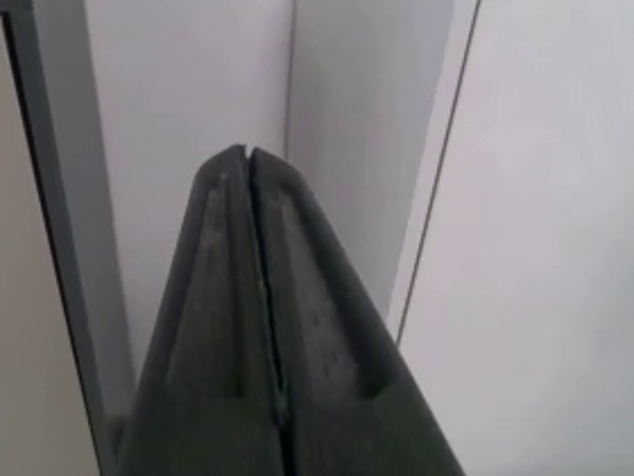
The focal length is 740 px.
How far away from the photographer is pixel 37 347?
1.377ft

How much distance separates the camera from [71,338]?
0.424 meters

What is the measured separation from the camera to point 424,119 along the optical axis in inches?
14.34

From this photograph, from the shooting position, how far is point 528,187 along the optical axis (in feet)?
1.328

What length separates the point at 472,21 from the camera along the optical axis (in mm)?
327

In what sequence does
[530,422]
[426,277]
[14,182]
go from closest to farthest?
1. [14,182]
2. [426,277]
3. [530,422]

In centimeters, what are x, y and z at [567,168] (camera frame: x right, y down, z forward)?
(12.4, -3.6, 40.1)

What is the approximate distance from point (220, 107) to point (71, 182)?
0.296m

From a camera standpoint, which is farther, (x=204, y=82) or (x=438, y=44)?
(x=204, y=82)

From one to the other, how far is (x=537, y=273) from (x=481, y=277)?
0.033 m

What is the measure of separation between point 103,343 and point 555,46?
322 mm

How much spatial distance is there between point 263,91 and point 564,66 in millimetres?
337

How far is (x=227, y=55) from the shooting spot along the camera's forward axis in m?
0.616

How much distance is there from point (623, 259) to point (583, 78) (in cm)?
14.3

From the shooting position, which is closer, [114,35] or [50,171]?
[50,171]

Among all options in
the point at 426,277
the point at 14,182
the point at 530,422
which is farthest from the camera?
the point at 530,422

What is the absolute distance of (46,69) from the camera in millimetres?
303

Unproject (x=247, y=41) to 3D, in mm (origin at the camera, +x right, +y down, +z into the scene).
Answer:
(-59, -164, 612)

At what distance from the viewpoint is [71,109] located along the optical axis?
39.2 centimetres

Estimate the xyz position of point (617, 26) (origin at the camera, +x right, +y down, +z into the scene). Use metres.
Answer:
(0.128, -0.093, 0.345)

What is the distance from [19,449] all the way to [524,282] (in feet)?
1.134

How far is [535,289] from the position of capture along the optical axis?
466 millimetres
